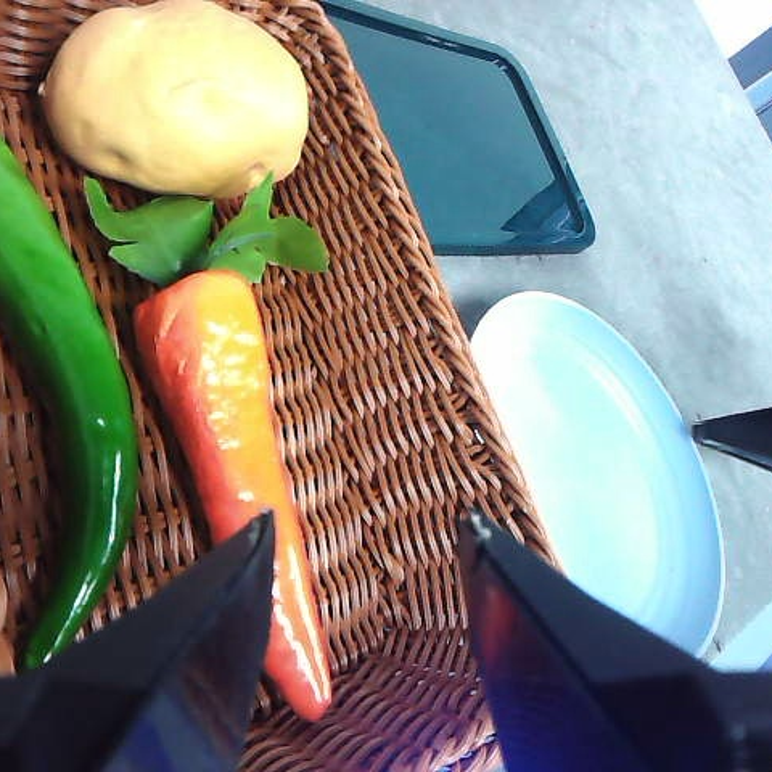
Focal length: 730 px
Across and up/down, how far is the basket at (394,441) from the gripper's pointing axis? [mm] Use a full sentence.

The sideways and vertical offset from the gripper's axis to the basket at (394,441) is 10 millimeters right and 47 millimeters down.

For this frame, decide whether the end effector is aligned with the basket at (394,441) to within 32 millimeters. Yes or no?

No

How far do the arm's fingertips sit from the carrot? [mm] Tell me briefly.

Straight-line range from the fingertips to the carrot: 115 millimeters.

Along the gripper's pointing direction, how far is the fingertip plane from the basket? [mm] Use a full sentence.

The approach-axis offset between the TCP and the basket is 142 millimeters.

